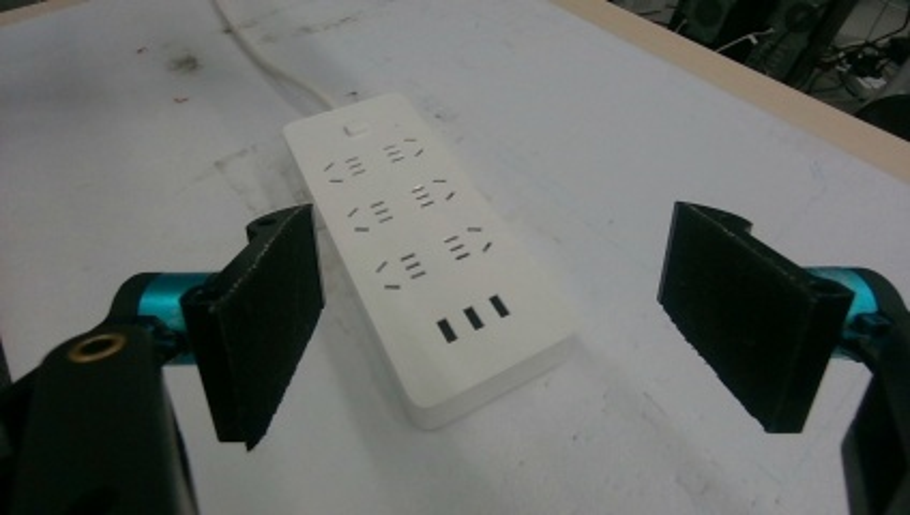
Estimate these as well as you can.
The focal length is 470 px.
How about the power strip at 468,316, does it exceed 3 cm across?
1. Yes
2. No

1

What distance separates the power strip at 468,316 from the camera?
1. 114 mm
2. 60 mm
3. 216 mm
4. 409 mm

3

